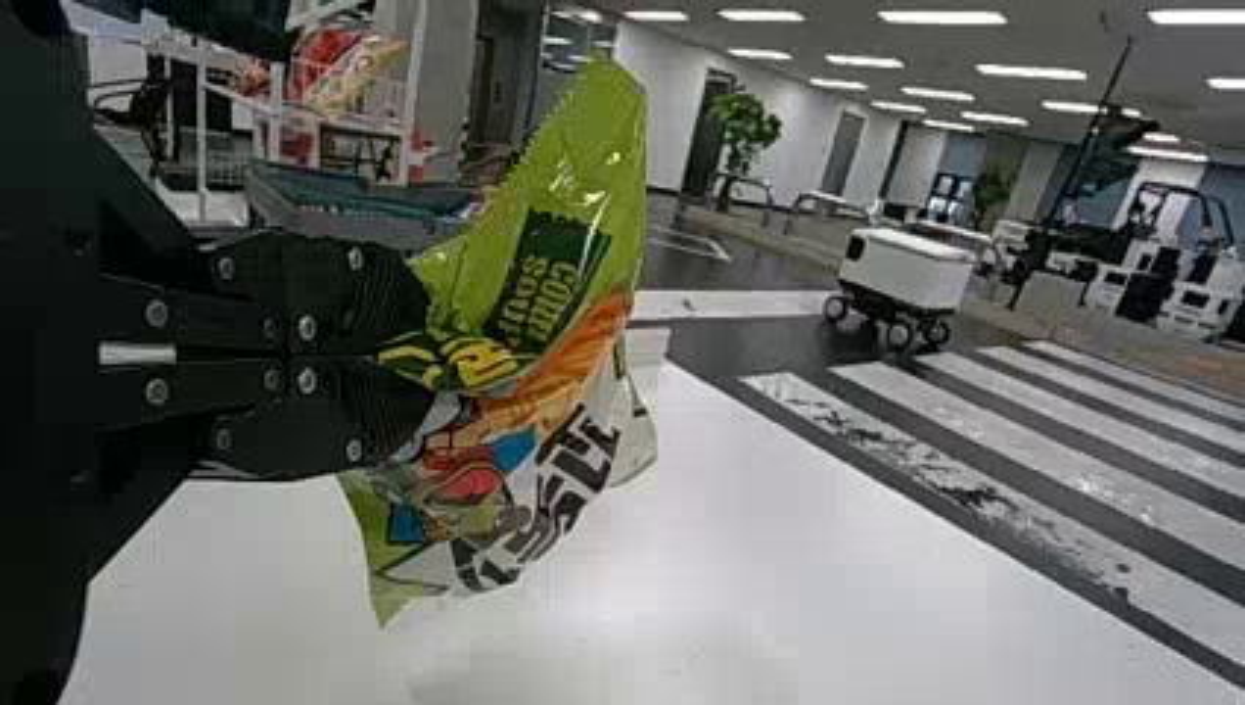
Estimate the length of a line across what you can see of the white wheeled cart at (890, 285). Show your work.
Physical size ≈ 78.3 cm
Opposite edges: (842, 268), (955, 309)
Apparent size = √((955 − 842)² + (309 − 268)²) = 120 px
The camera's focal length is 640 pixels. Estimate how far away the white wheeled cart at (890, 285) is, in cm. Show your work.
Depth = focal length × physical size / apparent size = 640 × 78.3 / 120 = 417.6 cm
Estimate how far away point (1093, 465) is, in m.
2.946
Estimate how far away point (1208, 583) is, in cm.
212.0
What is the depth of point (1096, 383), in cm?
452.4
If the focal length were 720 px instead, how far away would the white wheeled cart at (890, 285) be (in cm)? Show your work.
Depth = focal length × physical size / apparent size = 720 × 78.3 / 120 = 469.8 cm
